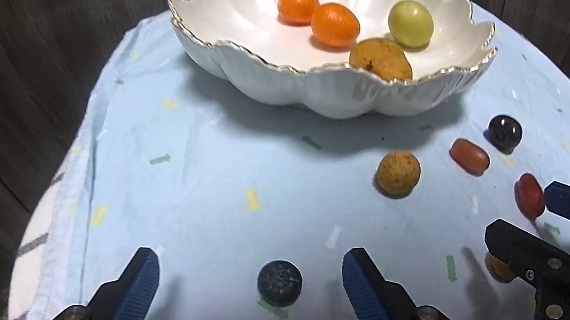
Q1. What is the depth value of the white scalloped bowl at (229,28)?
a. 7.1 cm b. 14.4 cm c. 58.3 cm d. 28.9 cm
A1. d

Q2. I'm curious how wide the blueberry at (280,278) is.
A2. 2.0 cm

